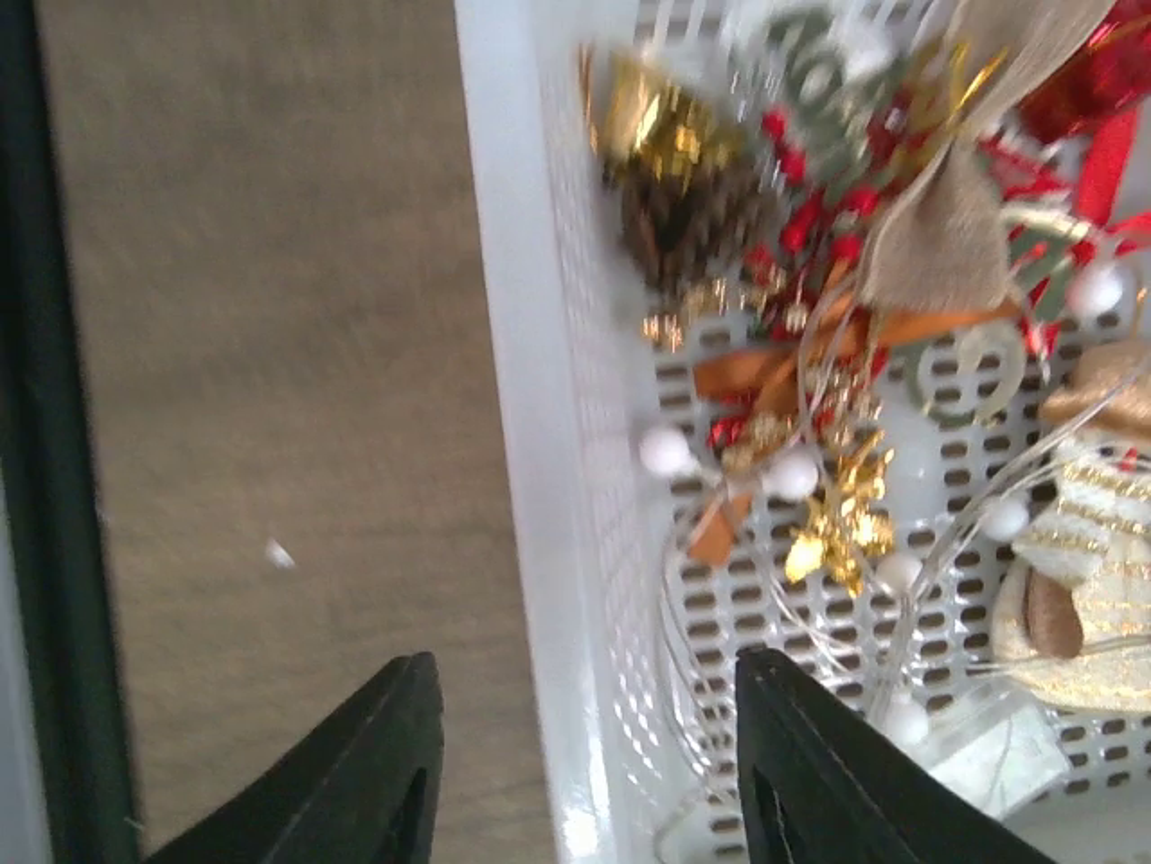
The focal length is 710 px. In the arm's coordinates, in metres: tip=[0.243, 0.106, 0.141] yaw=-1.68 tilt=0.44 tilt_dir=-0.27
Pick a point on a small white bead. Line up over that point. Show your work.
Small white bead: pixel (1004, 521)
Spot straight below the gripper: (571, 623)
Gap right in the picture ≈ 0.148 m
Gap up in the picture ≈ 0.006 m
Picture right, in the arm's axes = (cos(yaw), sin(yaw)) = (cos(-1.68), sin(-1.68)) = (-0.109, -0.994)
Picture up, in the arm's axes = (-sin(yaw), cos(yaw)) = (0.994, -0.109)
Move = gap right × picture right + gap up × picture up = 0.148 × (-0.109, -0.994) + 0.006 × (0.994, -0.109) = (-0.010, -0.148) m
New position = tip + move = (0.243, 0.106) + (-0.010, -0.148) = (0.233, -0.042) m
Distance to move = √((-0.010)² + (-0.148)²) = 0.148 m
Lined up to begin with (within 0.02 m)? 0.148 ≥ 0.02, so no
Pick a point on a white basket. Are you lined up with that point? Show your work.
White basket: pixel (536, 207)
Spot straight below the gripper: (571, 623)
Gap right in the picture ≈ -0.006 m
Gap up in the picture ≈ 0.079 m
Picture right, in the arm's axes = (cos(yaw), sin(yaw)) = (cos(-1.68), sin(-1.68)) = (-0.109, -0.994)
Picture up, in the arm's axes = (-sin(yaw), cos(yaw)) = (0.994, -0.109)
Move = gap right × picture right + gap up × picture up = -0.006 × (-0.109, -0.994) + 0.079 × (0.994, -0.109) = (0.079, -0.003) m
New position = tip + move = (0.243, 0.106) + (0.079, -0.003) = (0.322, 0.103) m
Distance to move = √(0.079² + (-0.003)²) = 0.079 m
Lined up (within 0.02 m)? 0.079 ≥ 0.02, so no
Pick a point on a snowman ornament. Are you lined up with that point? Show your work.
Snowman ornament: pixel (1076, 585)
Spot straight below the gripper: (571, 623)
Gap right in the picture ≈ 0.162 m
Gap up in the picture ≈ -0.012 m, ignoring height (the point only appears above the landing spot because of the viewpoint)
Picture right, in the arm's axes = (cos(yaw), sin(yaw)) = (cos(-1.68), sin(-1.68)) = (-0.109, -0.994)
Picture up, in the arm's axes = (-sin(yaw), cos(yaw)) = (0.994, -0.109)
Move = gap right × picture right + gap up × picture up = 0.162 × (-0.109, -0.994) + (-0.012) × (0.994, -0.109) = (-0.030, -0.160) m
New position = tip + move = (0.243, 0.106) + (-0.030, -0.160) = (0.213, -0.054) m
Distance to move = √((-0.030)² + (-0.160)²) = 0.163 m
Lined up (within 0.02 m)? 0.163 ≥ 0.02, so no
